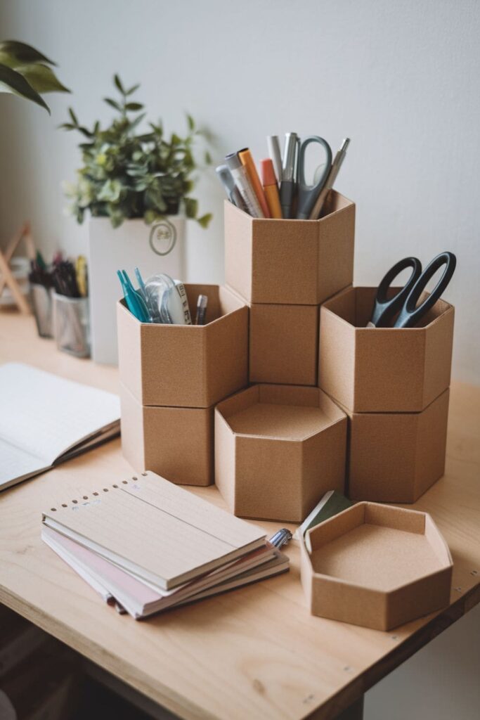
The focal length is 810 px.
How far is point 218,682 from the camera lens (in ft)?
1.87

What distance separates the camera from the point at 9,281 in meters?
1.35

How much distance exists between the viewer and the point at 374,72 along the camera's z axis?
3.29ft

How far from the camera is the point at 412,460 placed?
789mm

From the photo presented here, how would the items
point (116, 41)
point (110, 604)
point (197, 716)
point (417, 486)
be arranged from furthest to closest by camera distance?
1. point (116, 41)
2. point (417, 486)
3. point (110, 604)
4. point (197, 716)

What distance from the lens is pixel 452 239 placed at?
1.00 meters

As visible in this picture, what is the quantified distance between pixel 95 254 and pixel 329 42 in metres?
0.41

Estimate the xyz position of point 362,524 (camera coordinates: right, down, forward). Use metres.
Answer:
(0.11, 0.15, 0.73)

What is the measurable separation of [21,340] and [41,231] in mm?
333

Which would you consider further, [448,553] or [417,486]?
[417,486]

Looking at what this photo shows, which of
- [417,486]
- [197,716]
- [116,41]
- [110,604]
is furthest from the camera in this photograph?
[116,41]

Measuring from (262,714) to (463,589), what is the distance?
217 millimetres

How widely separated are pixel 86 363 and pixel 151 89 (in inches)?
17.1

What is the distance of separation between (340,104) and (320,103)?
0.03 m

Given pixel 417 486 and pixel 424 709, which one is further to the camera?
pixel 424 709

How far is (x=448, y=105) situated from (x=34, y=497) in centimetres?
64

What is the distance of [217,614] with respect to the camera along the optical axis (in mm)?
642

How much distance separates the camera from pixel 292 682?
57 cm

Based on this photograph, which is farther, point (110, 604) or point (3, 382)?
point (3, 382)

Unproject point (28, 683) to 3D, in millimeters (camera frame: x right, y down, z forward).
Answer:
(-266, 407, 1023)

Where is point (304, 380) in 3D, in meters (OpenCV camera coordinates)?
(0.07, 0.02, 0.85)

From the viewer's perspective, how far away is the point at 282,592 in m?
0.67

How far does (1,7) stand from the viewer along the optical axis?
1.43m
